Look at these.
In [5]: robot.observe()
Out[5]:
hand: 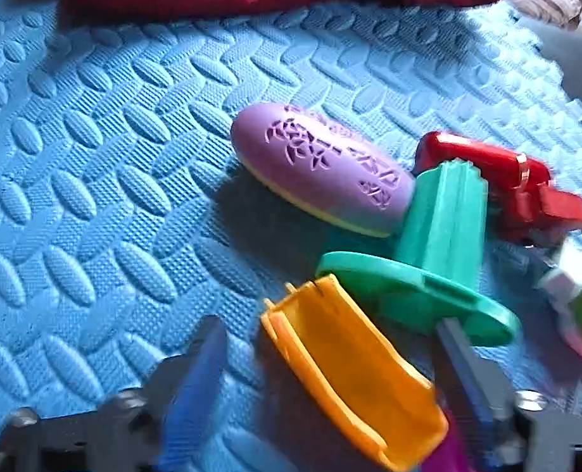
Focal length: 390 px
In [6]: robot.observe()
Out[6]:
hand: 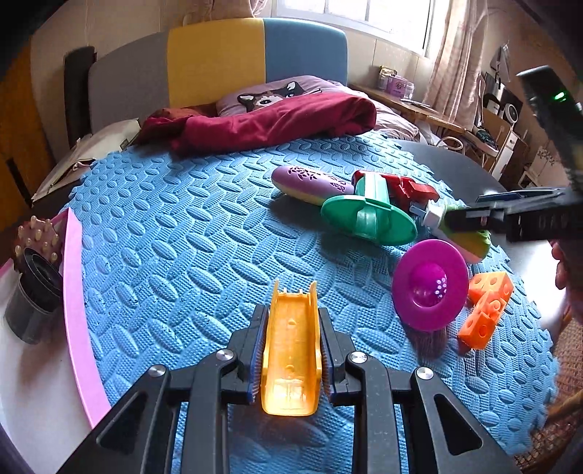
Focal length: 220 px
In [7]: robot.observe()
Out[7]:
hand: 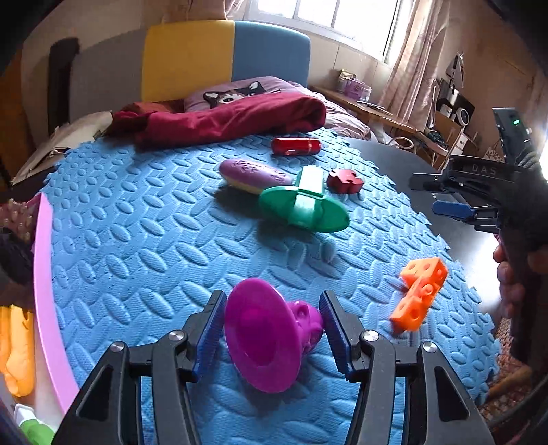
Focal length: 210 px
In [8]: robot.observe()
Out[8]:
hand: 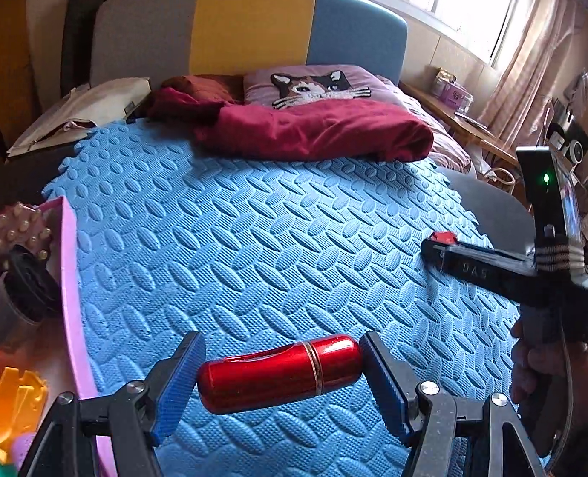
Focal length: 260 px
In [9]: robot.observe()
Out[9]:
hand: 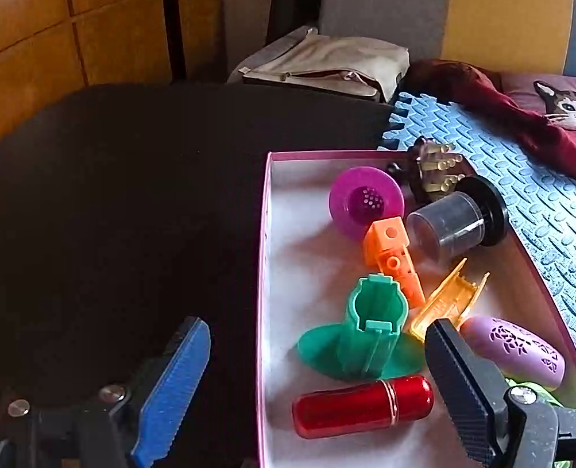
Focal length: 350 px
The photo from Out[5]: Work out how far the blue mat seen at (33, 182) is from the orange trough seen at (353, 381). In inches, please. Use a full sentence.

The Euclidean distance from the blue mat seen at (33, 182) to the orange trough seen at (353, 381) measures 6.0 in.

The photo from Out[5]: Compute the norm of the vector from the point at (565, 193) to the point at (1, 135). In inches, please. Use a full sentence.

The Euclidean distance from the point at (565, 193) to the point at (1, 135) measures 10.8 in.

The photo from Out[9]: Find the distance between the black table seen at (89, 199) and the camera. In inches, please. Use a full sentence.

In camera coordinates, the black table seen at (89, 199) has a depth of 14.1 in.

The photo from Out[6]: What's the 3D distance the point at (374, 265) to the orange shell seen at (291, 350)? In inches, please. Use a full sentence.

Taking depth into account, the point at (374, 265) and the orange shell seen at (291, 350) are 3.9 in apart.

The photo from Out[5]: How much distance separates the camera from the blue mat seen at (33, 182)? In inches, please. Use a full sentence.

The blue mat seen at (33, 182) sits 5.6 in from the camera.

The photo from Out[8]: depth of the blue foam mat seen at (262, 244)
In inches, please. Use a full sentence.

Judging by eye, the blue foam mat seen at (262, 244) is 8.0 in from the camera.

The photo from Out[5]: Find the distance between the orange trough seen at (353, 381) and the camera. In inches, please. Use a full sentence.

Relative to the camera, the orange trough seen at (353, 381) sits at a depth of 4.4 in.

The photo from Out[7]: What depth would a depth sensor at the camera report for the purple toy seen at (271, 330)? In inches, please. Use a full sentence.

The camera is separated from the purple toy seen at (271, 330) by 3.4 in.

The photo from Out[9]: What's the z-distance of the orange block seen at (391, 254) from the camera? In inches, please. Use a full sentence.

Seen from the camera, the orange block seen at (391, 254) lies at a depth of 8.5 in.

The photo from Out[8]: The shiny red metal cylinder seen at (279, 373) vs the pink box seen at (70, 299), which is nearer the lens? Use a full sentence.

In the depth comparison of the shiny red metal cylinder seen at (279, 373) and the pink box seen at (70, 299), the closer one is the shiny red metal cylinder.

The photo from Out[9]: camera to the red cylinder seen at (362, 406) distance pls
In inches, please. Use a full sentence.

From where the picture was taken, the red cylinder seen at (362, 406) is about 6.1 in away.

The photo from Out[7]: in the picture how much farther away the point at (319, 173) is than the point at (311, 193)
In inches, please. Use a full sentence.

Relative to the camera, the point at (319, 173) is deeper than the point at (311, 193) by 1.2 in.

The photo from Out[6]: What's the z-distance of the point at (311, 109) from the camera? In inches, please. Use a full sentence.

The distance between the lens and the point at (311, 109) is 10.6 in.

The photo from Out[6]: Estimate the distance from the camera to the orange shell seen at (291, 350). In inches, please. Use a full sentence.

The distance from the camera to the orange shell seen at (291, 350) is 3.7 in.

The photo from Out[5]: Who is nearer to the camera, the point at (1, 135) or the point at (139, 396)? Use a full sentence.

The point at (1, 135) and the point at (139, 396) differ in depth, and the closer of them is the point at (139, 396).

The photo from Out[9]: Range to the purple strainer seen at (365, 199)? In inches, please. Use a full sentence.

The range from the camera to the purple strainer seen at (365, 199) is 10.3 in.

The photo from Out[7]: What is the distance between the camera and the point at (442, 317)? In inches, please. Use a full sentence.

Looking through the camera, the point at (442, 317) is about 5.7 in away.

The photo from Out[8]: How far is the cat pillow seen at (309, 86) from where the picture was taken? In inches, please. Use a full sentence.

Judging by eye, the cat pillow seen at (309, 86) is 24.3 in from the camera.

